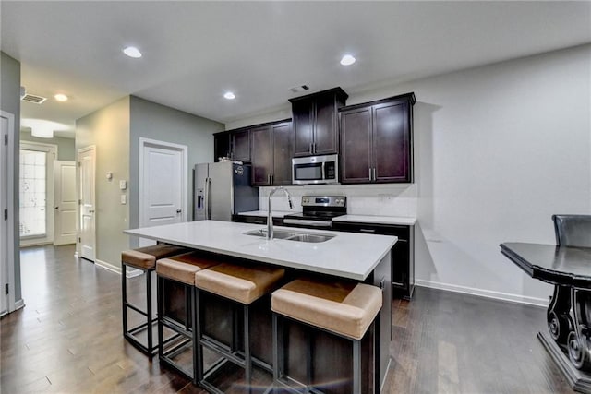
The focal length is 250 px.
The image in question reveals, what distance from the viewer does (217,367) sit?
71.3 inches

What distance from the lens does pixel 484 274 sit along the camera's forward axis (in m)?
2.99

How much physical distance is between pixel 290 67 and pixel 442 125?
81.4 inches

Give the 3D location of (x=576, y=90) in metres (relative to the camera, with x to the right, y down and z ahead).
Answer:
(2.91, -1.10, 2.60)

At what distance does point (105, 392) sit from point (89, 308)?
153cm

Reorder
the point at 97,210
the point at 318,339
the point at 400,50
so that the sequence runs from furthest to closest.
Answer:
the point at 97,210, the point at 400,50, the point at 318,339

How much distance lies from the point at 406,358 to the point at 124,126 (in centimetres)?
460

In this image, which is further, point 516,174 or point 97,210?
point 97,210

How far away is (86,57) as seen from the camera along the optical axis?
2730 mm

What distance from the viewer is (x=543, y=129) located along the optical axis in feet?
8.93

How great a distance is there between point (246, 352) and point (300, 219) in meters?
2.29

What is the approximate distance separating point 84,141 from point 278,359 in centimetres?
544

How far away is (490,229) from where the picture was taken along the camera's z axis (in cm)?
296

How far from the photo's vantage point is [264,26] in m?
2.26

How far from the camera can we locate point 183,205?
4598mm

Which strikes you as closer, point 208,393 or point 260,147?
point 208,393

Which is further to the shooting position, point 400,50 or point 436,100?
point 436,100

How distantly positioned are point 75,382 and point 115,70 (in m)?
3.14

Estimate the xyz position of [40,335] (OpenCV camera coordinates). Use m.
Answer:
(-2.25, 1.22, 2.21)

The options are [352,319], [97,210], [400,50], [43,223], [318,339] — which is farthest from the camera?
[43,223]

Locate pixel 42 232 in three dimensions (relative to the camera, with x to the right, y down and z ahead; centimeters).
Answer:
(-617, 88, 613)

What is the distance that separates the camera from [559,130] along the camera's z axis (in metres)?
2.66

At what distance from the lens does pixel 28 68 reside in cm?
296
